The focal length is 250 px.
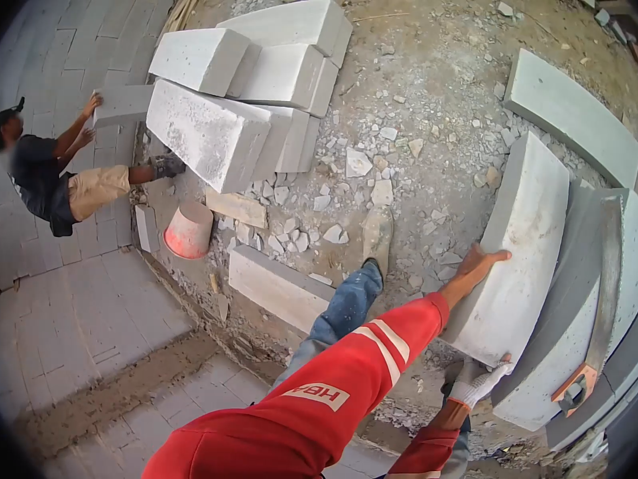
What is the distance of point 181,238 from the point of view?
108.7cm

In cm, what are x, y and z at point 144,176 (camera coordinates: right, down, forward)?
(-92.9, -32.0, 102.2)

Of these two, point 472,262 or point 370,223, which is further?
point 370,223

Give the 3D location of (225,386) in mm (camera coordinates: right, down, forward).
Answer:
(-510, 797, 1077)

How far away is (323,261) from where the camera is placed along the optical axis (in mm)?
962

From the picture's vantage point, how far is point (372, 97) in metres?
0.726

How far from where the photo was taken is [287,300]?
0.971 meters

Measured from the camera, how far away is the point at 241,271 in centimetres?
108.1

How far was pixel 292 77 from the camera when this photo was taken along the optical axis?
23.40 inches

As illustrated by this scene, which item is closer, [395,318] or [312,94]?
[395,318]

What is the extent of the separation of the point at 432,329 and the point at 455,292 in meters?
0.092

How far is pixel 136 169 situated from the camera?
0.962m

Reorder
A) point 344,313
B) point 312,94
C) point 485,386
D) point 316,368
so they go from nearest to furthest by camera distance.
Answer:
point 316,368 < point 485,386 < point 344,313 < point 312,94

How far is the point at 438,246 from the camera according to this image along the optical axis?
75.2 centimetres

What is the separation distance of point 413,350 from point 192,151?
27.93 inches

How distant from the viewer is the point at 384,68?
672 mm

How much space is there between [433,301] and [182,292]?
1.719 m

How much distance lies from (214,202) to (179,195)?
0.406m

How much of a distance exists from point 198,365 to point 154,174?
3.578 feet

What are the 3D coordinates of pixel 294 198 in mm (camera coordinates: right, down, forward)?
(-96, -159, 952)

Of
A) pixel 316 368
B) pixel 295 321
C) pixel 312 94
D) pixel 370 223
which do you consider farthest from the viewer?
pixel 295 321

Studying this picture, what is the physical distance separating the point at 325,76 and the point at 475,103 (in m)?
0.504

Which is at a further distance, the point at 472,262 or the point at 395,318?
the point at 472,262
